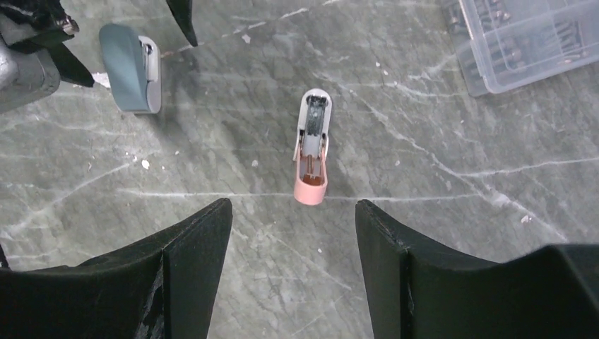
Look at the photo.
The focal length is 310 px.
What's the length of the vector from the opened pink mini stapler at column 311, row 159 to the marbled table at column 459, row 233?
Answer:
That's roughly 16.4 cm.
How far away from the viewer does the surface at column 367, row 66 sit?
Answer:
28.4 cm.
For this image, is the camera closer to the marbled table at column 459, row 233 or not, when compared with the opened pink mini stapler at column 311, row 159? (yes/no)
Answer:
no
does the camera sit more than 10 cm from the surface at column 28, row 159
(yes/no)
Answer:
yes
